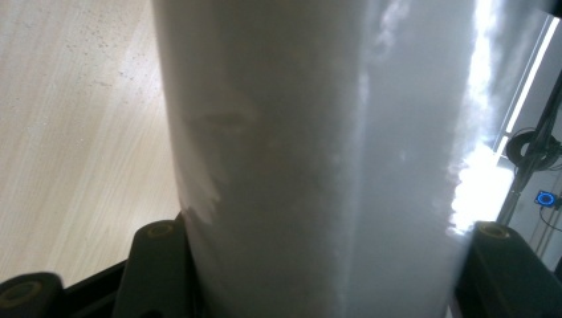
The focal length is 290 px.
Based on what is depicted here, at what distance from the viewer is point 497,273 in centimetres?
5.9
